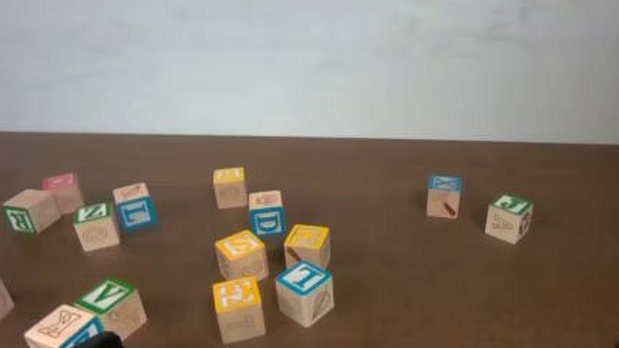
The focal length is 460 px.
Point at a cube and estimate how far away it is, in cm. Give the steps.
Pixel: (306, 281)
Endpoints: (302, 261), (307, 325)
Size in the image = sqrt((307 - 302)^2 + (325 - 261)^2) = 64 px
Real size: about 4.5 cm
Distance from the camera = focal length * real size / size in the image = 460 * 4.5 / 64 = 32.3 cm
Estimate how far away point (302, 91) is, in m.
0.602
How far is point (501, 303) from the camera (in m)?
0.349
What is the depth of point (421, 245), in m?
0.414
